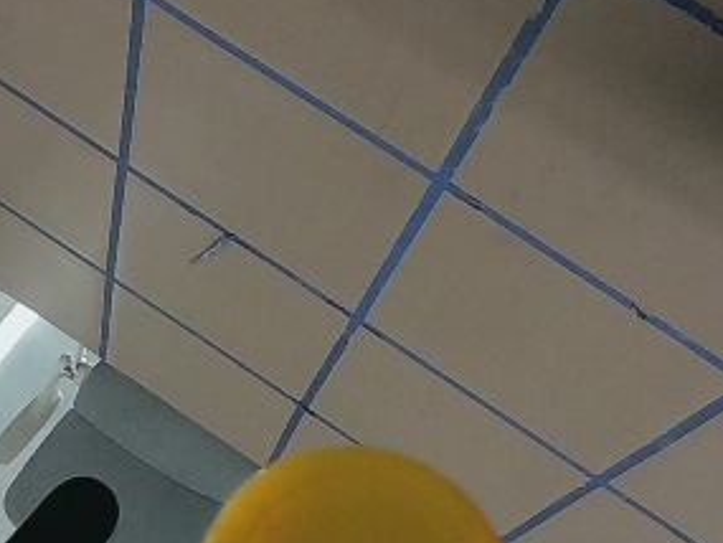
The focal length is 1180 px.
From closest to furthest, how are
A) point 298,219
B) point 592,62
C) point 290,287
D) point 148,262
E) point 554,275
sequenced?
1. point 592,62
2. point 554,275
3. point 298,219
4. point 290,287
5. point 148,262

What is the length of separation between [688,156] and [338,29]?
21.7 centimetres

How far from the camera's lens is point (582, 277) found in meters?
0.772

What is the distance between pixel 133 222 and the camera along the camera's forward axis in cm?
104.6

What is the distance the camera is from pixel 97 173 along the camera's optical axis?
100.5 cm

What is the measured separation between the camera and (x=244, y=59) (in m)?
0.772

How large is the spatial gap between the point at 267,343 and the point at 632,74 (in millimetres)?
571

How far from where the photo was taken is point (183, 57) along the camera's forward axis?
804mm

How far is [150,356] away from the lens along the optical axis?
128.1cm

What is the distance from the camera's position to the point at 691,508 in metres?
0.932

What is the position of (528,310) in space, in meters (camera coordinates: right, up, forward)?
(0.117, -0.027, 0.833)

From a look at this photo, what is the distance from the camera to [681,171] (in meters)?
0.649

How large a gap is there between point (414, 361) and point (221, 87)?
30.2 centimetres

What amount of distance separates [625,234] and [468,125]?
4.53 inches

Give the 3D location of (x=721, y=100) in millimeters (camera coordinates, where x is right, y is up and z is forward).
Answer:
(180, 86, 594)

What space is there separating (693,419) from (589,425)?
0.322ft

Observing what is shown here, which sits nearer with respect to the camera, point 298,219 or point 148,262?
point 298,219

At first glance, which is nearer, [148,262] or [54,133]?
[54,133]

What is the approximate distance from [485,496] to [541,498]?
0.072 meters

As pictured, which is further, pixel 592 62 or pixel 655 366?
pixel 655 366

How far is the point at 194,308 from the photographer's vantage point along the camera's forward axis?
3.681 feet

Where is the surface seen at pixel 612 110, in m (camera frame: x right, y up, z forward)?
(0.136, 0.087, 0.639)

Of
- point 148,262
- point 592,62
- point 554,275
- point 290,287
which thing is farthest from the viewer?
point 148,262
